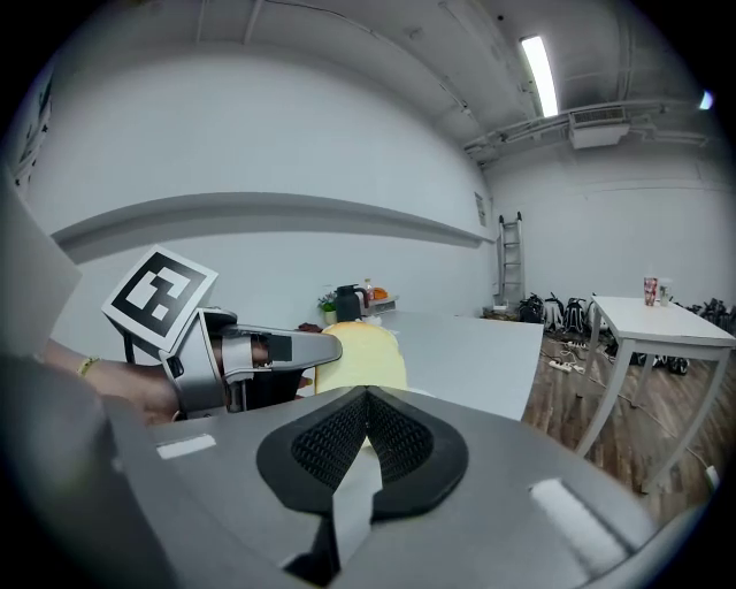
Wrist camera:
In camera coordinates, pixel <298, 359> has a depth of 12.3 cm.
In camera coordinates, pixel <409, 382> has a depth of 36.6 cm.
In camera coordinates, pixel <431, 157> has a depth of 149.6 cm.
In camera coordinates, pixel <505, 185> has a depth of 225.6 cm.
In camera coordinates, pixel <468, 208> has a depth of 192.7 cm.
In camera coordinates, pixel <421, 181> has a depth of 136.1 cm.
